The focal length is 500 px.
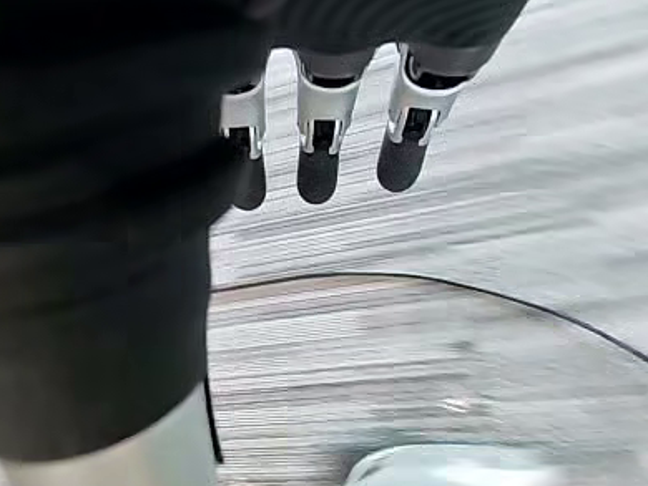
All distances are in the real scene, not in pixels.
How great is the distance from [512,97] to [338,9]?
609 millimetres

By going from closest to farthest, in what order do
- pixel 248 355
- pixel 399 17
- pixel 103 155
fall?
pixel 103 155
pixel 399 17
pixel 248 355

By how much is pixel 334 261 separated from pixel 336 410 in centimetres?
17.3

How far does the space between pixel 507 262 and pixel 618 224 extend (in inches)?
4.45

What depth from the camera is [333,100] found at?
151 mm

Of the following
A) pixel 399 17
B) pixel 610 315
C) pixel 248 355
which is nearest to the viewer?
pixel 399 17

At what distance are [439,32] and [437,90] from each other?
50mm

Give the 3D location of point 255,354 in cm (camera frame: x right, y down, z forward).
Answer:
(-8.4, 13.6, 60.7)

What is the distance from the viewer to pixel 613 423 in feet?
1.614

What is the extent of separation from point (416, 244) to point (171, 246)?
0.551 m

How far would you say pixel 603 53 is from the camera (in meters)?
0.612

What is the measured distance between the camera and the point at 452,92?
0.140 meters

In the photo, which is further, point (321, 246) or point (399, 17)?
point (321, 246)

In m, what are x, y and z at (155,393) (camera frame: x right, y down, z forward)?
(-0.022, 0.020, 0.063)

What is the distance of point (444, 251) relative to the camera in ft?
1.918

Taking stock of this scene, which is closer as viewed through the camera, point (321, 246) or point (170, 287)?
point (170, 287)

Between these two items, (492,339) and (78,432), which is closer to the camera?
(78,432)

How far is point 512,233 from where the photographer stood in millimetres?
571

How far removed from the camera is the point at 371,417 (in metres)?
0.547

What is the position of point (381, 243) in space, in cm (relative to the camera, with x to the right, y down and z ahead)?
(6.8, 0.0, 60.8)

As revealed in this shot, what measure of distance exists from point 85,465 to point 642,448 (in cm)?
54.7

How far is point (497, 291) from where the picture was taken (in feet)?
1.821

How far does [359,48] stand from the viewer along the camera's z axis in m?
0.086
